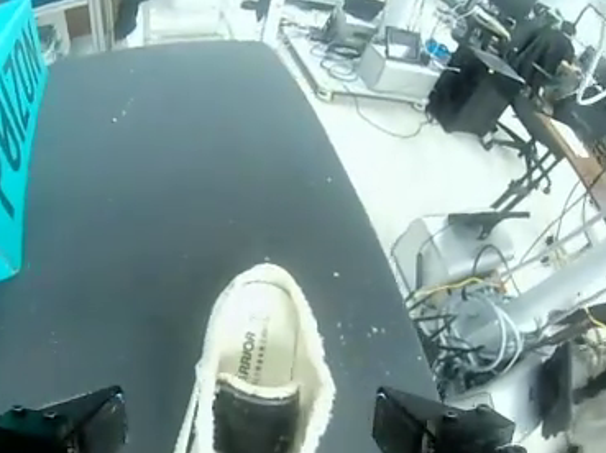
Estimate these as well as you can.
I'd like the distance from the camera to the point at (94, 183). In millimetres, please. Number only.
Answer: 335
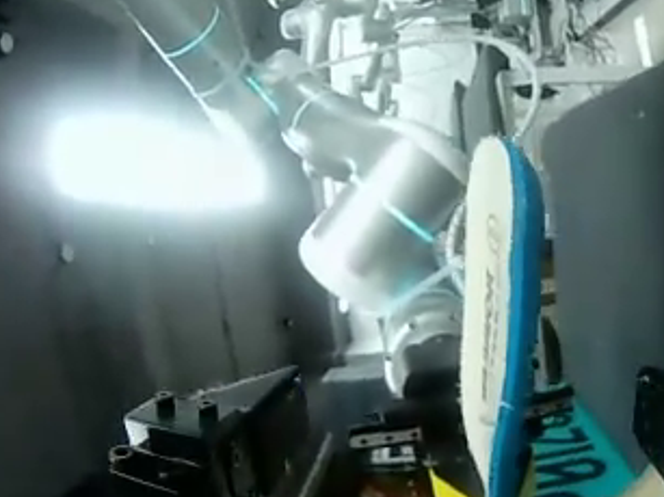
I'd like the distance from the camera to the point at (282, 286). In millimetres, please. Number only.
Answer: 6321
